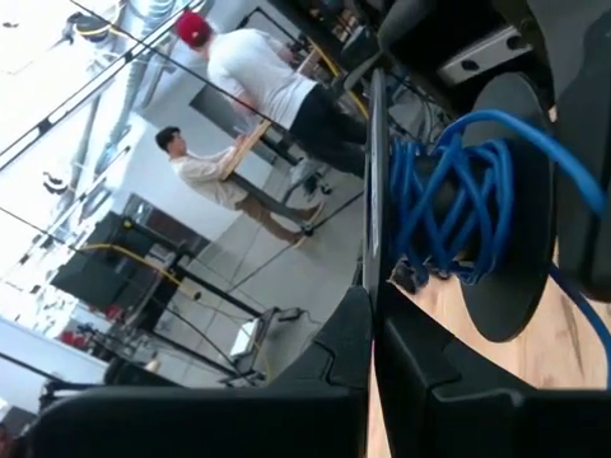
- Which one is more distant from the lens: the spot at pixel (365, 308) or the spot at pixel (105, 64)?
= spot at pixel (105, 64)
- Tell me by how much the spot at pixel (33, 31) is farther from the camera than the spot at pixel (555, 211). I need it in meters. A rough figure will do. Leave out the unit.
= 3.4
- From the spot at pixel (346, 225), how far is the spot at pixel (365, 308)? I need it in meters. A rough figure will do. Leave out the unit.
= 3.0
